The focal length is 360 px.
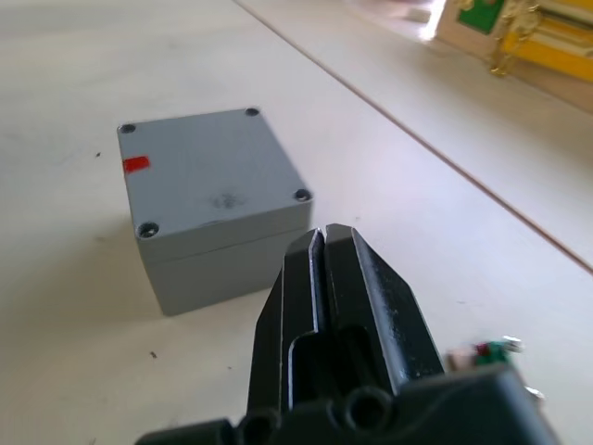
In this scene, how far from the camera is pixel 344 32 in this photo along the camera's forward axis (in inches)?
15.09

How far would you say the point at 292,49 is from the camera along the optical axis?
1.127ft

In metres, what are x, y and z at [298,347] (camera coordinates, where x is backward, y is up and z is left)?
(-0.064, -0.022, 0.000)

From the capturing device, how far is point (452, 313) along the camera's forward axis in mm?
163

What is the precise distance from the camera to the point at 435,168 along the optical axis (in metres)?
0.237

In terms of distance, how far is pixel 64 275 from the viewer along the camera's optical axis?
16.3cm

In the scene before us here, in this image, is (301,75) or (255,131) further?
(301,75)

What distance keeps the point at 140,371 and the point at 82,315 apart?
0.037 metres

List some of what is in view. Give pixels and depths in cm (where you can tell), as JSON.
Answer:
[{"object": "box", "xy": [215, 204], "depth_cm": 13.1}, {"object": "lid", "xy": [209, 176], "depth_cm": 14.2}, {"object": "table", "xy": [82, 335]}]

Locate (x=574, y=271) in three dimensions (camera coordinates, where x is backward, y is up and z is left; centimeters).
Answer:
(-18.5, -2.6, -14.3)

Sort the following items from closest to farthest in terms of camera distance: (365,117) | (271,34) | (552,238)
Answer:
(552,238) → (365,117) → (271,34)

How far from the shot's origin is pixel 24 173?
0.675 feet

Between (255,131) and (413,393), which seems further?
(255,131)

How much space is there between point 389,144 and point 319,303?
203 mm

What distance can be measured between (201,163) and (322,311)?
0.098m

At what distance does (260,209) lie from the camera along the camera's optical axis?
131 mm

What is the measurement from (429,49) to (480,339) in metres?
0.319

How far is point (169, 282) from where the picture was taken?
0.458 feet
